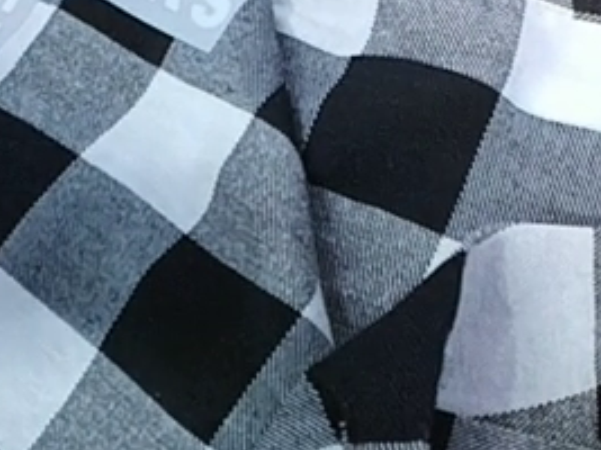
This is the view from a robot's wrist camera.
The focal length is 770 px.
(1) How far apart are the surface at (368,91) and the surface at (581,178) in real space, point to point? Use cm.
Solution: 5.7 cm
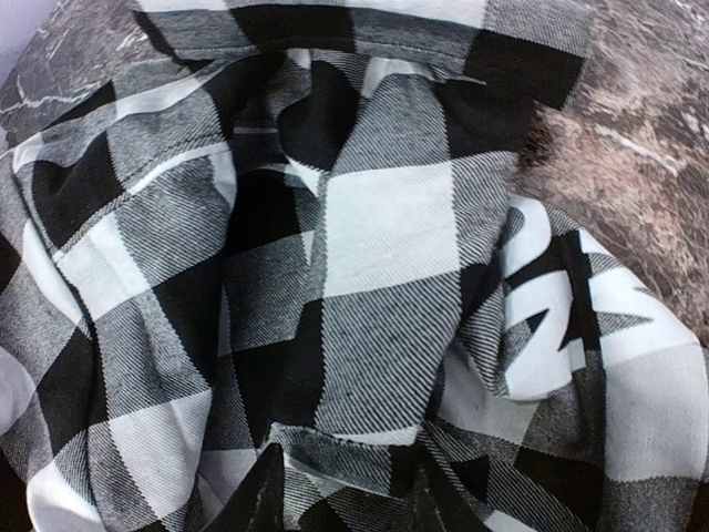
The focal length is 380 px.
(2) How far apart are the surface at (302,276) and the surface at (135,503) in real space, point to point? Use cm.
Solution: 10.0 cm
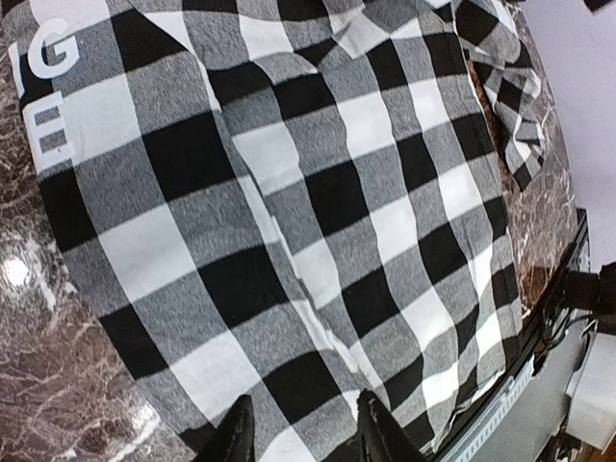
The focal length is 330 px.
(3) How far apart are the surface at (447,157) and the surface at (262,80) in real space, point to point? Use cm.
Solution: 16.8 cm
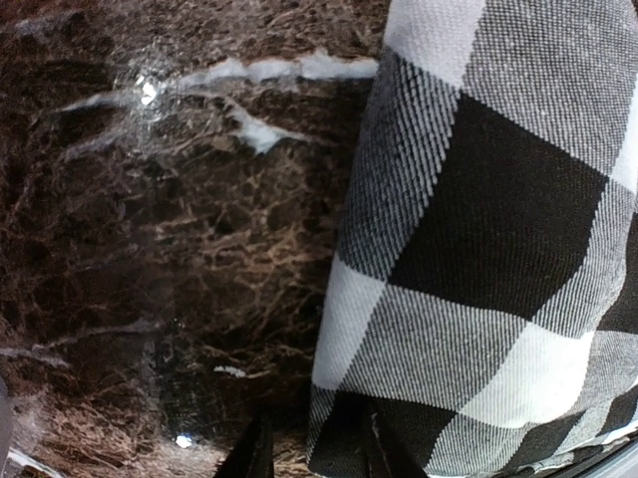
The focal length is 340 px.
(4) How far apart are the surface at (220,284) and the surface at (229,59) in real space, point to point? Use cm.
Solution: 5.0 cm
